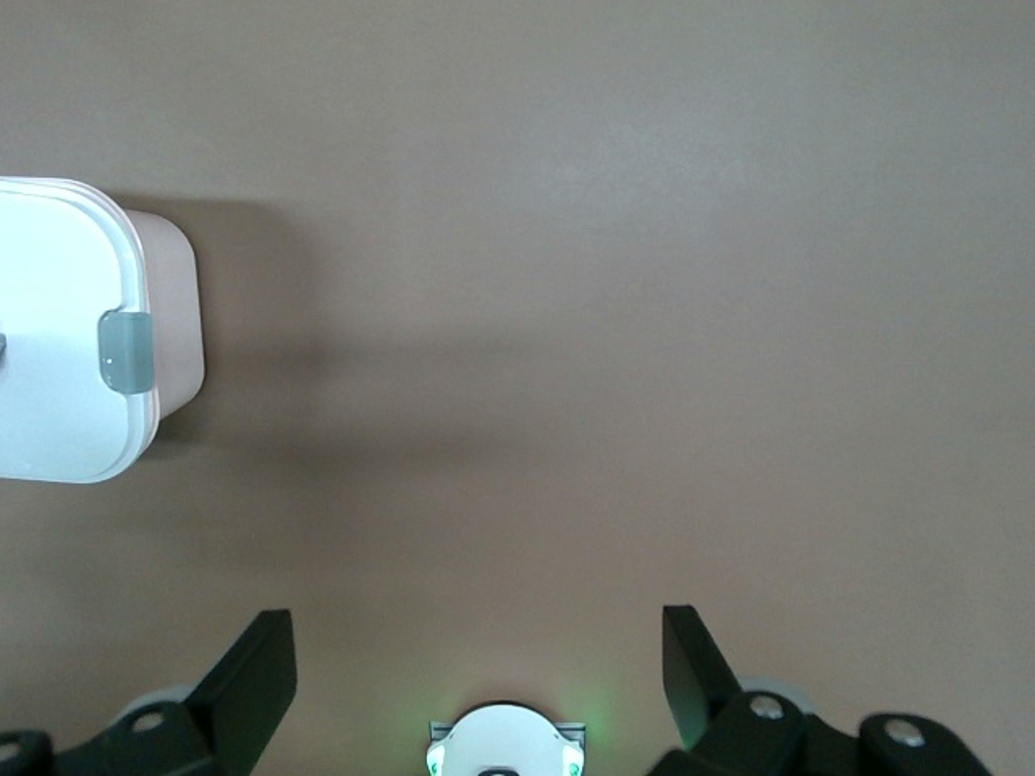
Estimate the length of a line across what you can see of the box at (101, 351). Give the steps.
Actual size ≈ 23.8 cm
Edges: (101, 193), (101, 480)
Size in the image = 480 - 193 = 287 px
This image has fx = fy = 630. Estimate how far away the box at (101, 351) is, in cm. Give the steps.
Depth = focal length * actual size / size in the image = 630 * 23.8 / 287 = 52.2 cm
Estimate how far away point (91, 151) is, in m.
0.603
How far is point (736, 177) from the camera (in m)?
0.595
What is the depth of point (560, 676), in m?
0.733
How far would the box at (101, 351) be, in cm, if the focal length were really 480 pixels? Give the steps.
Depth = focal length * actual size / size in the image = 480 * 23.8 / 287 = 39.8 cm
